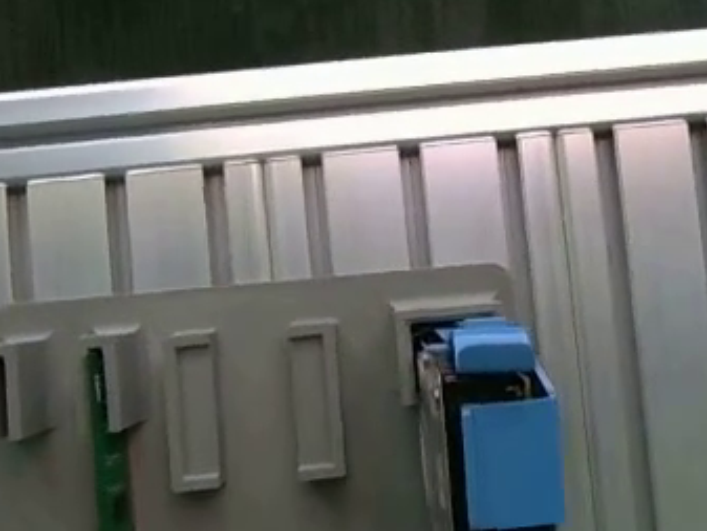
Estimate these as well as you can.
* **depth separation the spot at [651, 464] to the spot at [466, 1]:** 83 cm
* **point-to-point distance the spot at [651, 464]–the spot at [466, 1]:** 95 cm
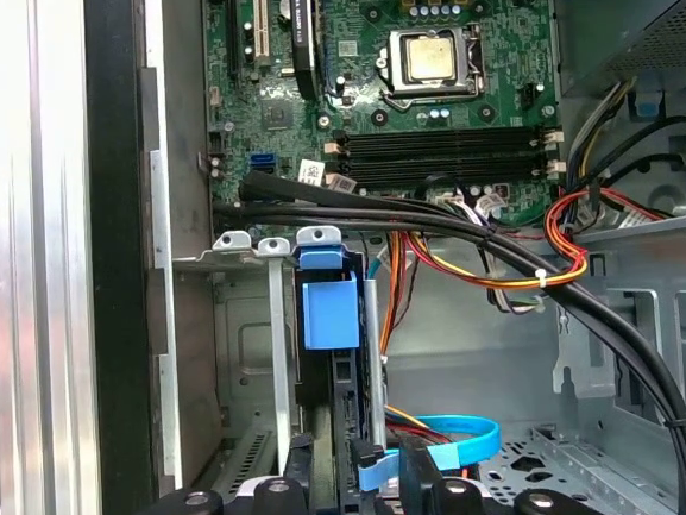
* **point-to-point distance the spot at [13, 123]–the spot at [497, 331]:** 39 cm
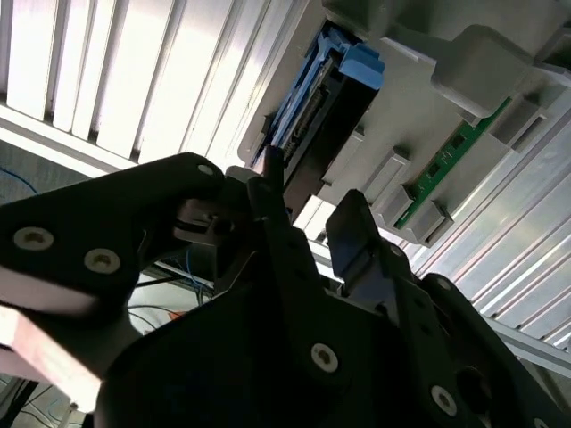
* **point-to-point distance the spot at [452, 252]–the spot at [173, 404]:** 37 cm
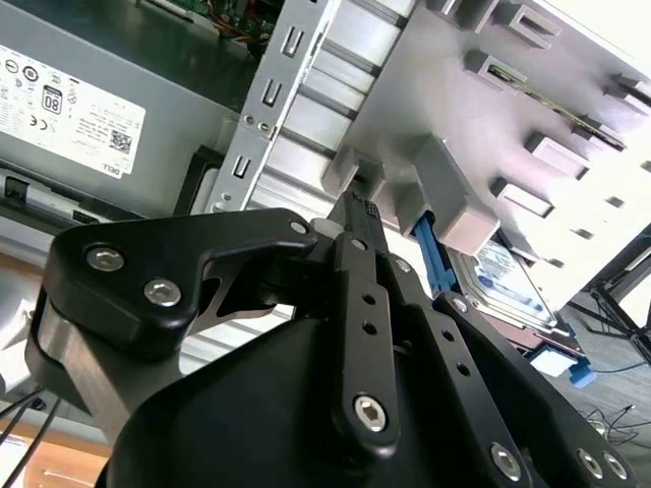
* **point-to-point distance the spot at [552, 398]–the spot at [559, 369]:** 22 cm
